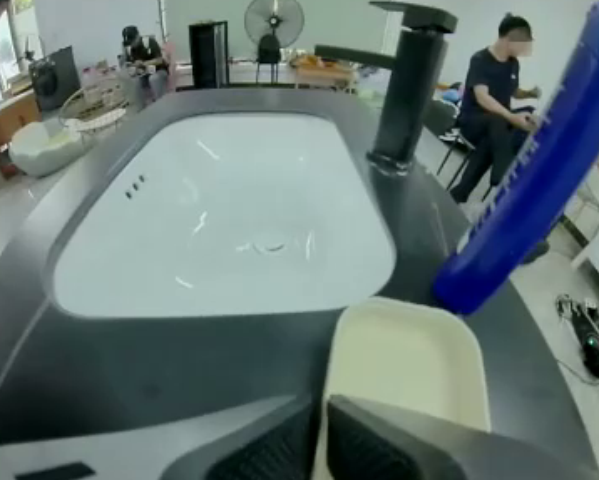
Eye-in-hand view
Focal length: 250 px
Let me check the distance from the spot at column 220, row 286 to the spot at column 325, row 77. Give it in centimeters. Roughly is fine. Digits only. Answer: 443
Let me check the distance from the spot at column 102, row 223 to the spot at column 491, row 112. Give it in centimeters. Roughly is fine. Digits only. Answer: 193
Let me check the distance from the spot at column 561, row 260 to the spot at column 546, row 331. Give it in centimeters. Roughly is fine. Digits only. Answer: 87
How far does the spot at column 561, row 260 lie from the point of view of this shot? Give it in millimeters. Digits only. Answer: 1344
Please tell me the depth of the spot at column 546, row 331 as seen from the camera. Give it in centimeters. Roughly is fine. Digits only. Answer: 93
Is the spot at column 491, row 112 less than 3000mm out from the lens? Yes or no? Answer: yes
